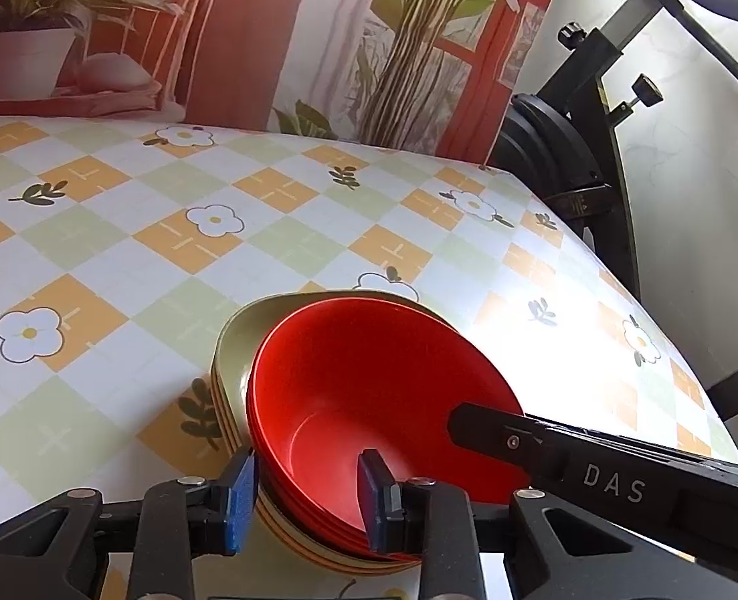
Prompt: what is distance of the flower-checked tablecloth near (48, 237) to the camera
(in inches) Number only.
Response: 11.0

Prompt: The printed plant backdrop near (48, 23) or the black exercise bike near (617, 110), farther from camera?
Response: black exercise bike

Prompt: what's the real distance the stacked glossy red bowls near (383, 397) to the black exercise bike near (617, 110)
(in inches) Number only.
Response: 30.0

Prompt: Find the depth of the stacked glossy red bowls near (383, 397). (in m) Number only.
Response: 0.211

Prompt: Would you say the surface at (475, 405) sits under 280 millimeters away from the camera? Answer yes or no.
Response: yes

